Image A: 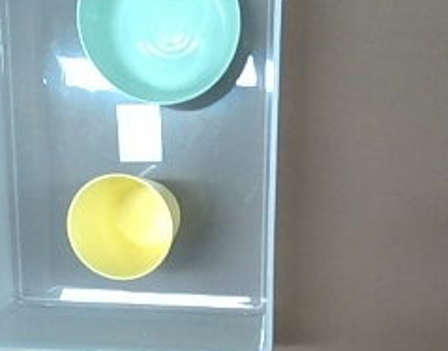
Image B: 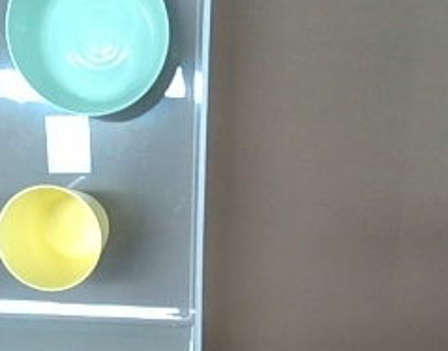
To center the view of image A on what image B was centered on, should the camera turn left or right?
right
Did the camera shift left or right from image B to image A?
left
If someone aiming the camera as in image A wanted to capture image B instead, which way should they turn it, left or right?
right
